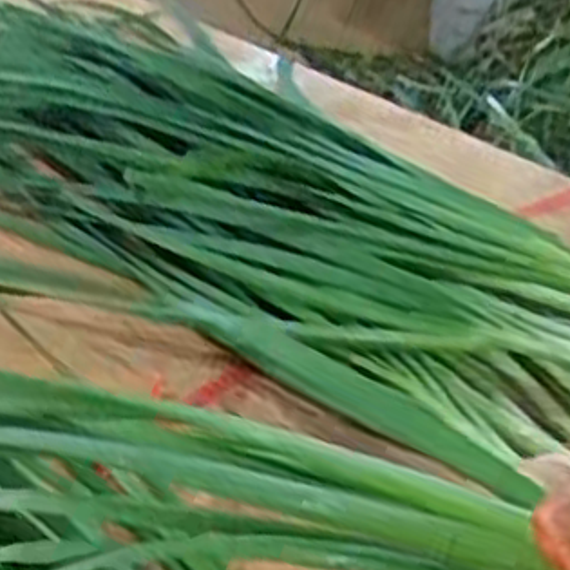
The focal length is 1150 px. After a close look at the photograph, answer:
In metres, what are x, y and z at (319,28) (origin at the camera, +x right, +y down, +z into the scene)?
(0.055, -0.413, 1.873)

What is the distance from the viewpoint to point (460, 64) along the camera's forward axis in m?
1.734

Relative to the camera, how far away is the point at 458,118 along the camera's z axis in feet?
5.586

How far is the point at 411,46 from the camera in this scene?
1.872 meters

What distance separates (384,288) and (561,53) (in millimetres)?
1308

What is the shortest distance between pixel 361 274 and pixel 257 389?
0.191 ft

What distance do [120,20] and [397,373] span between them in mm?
378

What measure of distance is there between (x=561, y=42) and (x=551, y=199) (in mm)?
1141

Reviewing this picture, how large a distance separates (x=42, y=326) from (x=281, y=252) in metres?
0.098

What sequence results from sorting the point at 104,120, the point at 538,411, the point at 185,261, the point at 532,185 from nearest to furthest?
the point at 538,411
the point at 185,261
the point at 104,120
the point at 532,185

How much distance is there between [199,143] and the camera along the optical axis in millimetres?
502

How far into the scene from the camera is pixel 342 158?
49.6cm

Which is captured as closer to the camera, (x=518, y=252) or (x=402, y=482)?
(x=402, y=482)

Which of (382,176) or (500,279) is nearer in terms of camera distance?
(500,279)

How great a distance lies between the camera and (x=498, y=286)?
432 mm

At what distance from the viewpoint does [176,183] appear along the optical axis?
0.489 meters

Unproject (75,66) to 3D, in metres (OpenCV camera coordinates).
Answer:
(-0.104, -0.108, 0.572)

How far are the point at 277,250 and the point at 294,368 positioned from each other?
0.168 ft

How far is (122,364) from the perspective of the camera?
437 mm

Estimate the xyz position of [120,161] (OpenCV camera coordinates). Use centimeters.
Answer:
(-7.3, -5.4, 50.9)

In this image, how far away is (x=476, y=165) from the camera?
609 millimetres

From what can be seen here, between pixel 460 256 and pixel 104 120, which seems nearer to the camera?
pixel 460 256

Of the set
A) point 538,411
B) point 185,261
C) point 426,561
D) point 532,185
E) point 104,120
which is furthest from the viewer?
point 532,185
